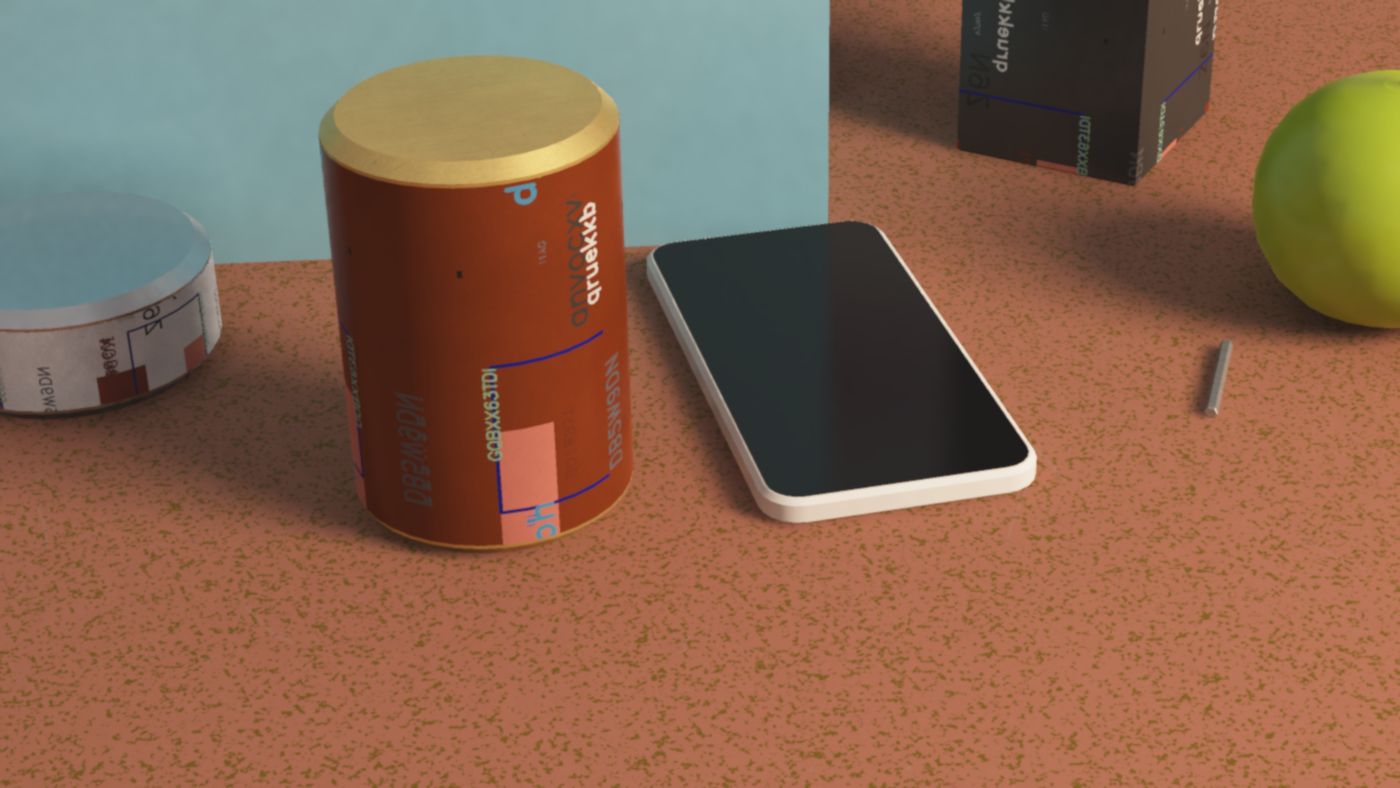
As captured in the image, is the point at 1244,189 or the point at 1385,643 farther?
the point at 1244,189

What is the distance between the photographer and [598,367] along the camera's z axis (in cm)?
61.9

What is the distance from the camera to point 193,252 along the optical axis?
27.97 inches

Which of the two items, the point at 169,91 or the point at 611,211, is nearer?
the point at 611,211

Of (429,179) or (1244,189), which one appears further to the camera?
(1244,189)

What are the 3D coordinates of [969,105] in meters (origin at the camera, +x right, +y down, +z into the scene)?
(0.091, -0.097, 0.833)

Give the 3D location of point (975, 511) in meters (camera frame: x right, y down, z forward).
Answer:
(0.072, 0.031, 0.646)

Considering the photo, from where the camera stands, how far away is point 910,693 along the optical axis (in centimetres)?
57.8

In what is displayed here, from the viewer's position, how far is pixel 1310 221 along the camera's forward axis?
27.38 inches

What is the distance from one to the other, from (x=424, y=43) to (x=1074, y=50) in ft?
0.699

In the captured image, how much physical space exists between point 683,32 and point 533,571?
0.202 metres

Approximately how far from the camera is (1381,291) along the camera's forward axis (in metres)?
0.695

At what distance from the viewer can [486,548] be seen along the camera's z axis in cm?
62.8

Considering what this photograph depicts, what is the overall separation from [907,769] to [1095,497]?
0.126 meters

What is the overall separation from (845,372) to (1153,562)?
0.372 feet

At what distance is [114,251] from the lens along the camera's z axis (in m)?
0.710

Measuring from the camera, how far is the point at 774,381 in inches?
27.20

